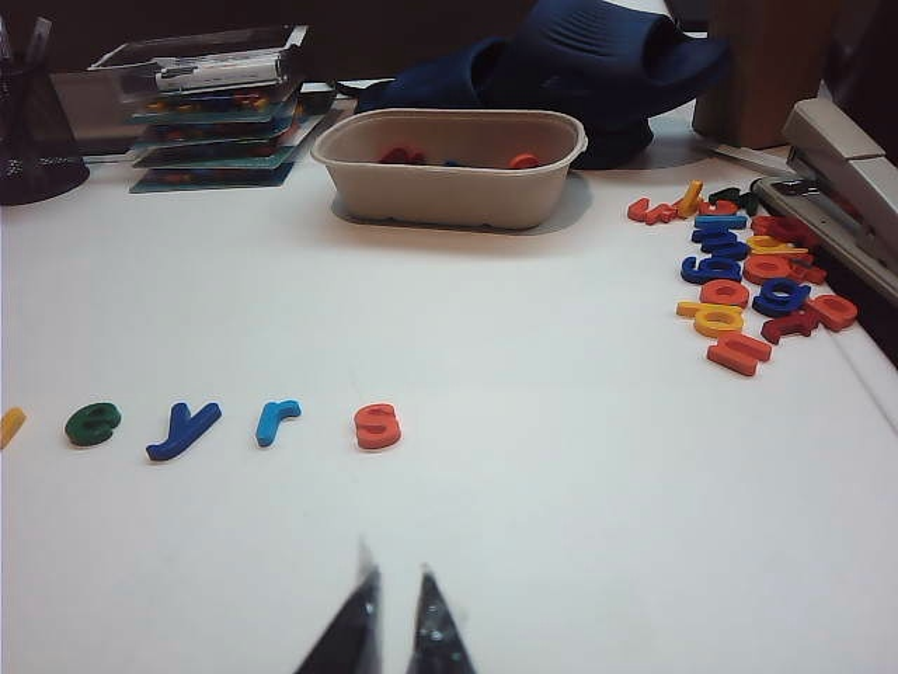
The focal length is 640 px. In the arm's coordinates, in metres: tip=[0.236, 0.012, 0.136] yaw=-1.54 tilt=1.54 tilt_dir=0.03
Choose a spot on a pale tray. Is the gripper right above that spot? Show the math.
Pale tray: pixel (449, 169)
Spot straight below the gripper: below the picture
Gap right in the picture ≈ -0.006 m
Gap up in the picture ≈ 0.337 m
Picture right, in the arm's axes = (cos(yaw), sin(yaw)) = (cos(-1.54), sin(-1.54)) = (0.031, -1.000)
Picture up, in the arm's axes = (-sin(yaw), cos(yaw)) = (1.000, 0.031)
Move = gap right * picture right + gap up * picture up = -0.006 * (0.031, -1.000) + 0.337 * (1.000, 0.031) = (0.337, 0.016) m
New position = tip + move = (0.236, 0.012) + (0.337, 0.016) = (0.573, 0.028) m
Length of the move = sqrt(0.337^2 + 0.016^2) = 0.337 m
Lined up (within 0.02 m)? 0.337 >= 0.02, so no
